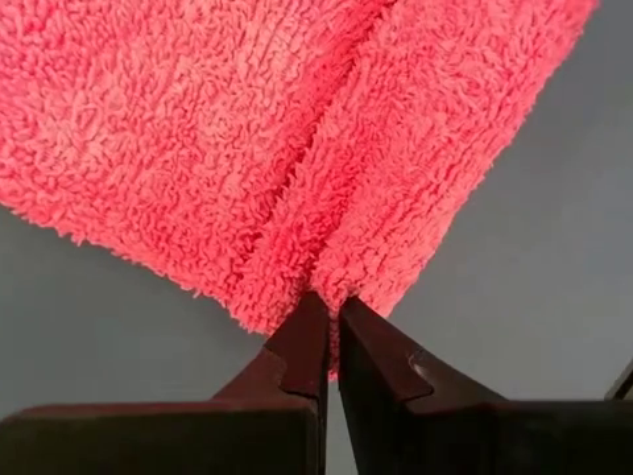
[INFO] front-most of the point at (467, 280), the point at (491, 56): the point at (491, 56)
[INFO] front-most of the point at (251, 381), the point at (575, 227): the point at (251, 381)
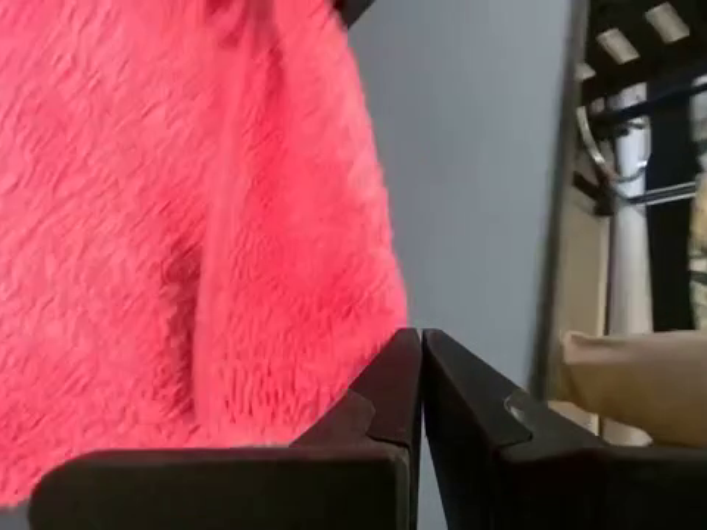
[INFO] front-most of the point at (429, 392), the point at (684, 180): the point at (429, 392)
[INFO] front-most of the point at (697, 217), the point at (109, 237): the point at (109, 237)
